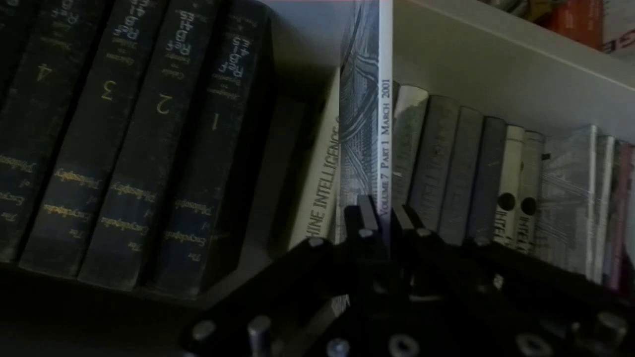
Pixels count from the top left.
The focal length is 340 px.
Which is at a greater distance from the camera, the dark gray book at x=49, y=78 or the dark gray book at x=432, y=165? The farther one is the dark gray book at x=432, y=165.
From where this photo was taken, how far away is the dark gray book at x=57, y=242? Somewhere near 26.7 centimetres.
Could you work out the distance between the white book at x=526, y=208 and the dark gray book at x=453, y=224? ~10.5 centimetres
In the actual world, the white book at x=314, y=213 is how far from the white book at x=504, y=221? I get 24.0 centimetres.
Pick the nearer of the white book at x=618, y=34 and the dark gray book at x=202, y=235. The dark gray book is in front.
